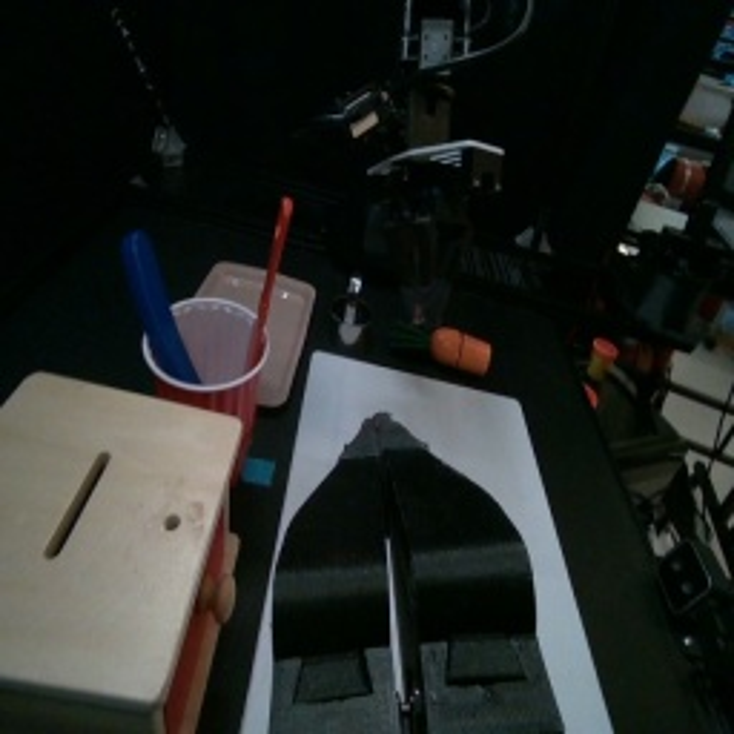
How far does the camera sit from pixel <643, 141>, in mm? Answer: 772 millimeters
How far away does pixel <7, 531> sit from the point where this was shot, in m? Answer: 0.236 meters
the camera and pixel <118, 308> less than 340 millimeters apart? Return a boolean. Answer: false
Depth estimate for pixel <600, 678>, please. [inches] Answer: 14.5 inches
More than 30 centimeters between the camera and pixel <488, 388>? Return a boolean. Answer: true
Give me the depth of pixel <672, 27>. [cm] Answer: 68.9 centimeters
